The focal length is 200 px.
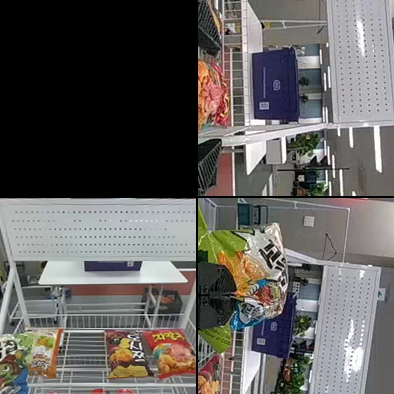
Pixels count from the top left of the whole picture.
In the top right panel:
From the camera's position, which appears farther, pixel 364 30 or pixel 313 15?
pixel 313 15

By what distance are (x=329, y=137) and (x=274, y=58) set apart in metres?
6.02

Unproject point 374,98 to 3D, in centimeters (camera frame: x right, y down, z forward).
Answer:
(23.6, 0.1, 59.0)

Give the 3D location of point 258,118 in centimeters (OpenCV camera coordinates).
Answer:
(-27.9, 15.0, 146.5)

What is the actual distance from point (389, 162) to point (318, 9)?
304.3 centimetres

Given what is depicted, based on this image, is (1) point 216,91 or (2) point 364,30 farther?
(2) point 364,30

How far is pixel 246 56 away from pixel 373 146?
13.249 ft

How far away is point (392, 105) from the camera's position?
58.8cm

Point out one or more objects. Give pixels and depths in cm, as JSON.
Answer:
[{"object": "red snack bag", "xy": [199, 87], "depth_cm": 37.6}]

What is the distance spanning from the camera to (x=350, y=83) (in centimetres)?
58.8

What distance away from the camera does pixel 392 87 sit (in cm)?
58.8

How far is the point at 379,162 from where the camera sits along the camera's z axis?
4082 mm

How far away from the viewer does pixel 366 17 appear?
588 millimetres

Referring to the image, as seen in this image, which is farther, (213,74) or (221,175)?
(221,175)

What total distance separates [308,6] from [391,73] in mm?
2032

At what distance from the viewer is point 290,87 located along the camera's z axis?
4.684 ft

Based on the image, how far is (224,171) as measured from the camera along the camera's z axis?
204.1 centimetres

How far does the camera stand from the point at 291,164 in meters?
6.66
